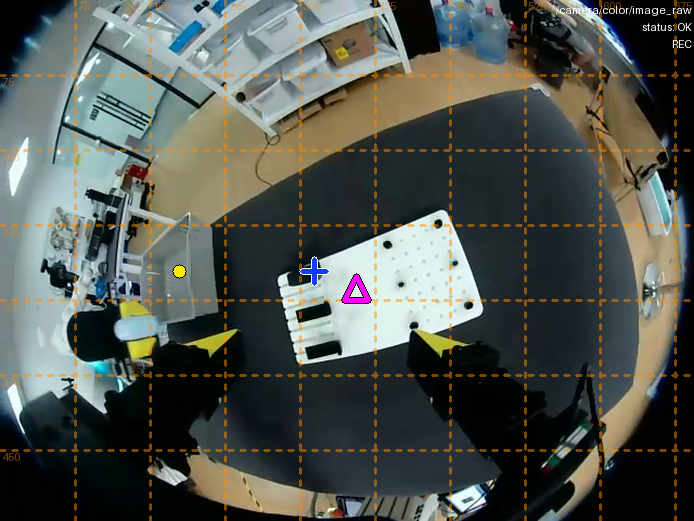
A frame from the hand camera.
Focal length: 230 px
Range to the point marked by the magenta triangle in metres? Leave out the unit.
0.334
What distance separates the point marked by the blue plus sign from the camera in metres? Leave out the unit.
0.338
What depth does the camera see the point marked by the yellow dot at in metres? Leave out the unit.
0.569
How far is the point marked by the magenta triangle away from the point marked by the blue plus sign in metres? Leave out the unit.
0.069
